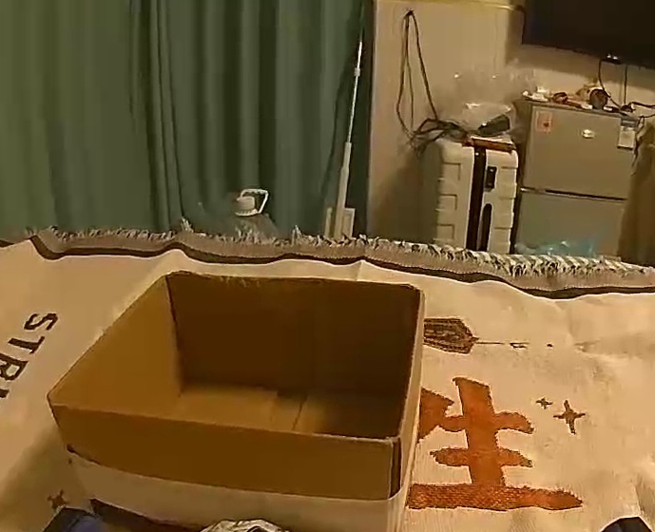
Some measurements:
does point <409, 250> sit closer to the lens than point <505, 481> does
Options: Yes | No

No

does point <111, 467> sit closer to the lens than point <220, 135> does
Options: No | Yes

Yes

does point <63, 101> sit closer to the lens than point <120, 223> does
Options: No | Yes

Yes

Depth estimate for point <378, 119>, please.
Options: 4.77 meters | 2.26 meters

2.26 meters

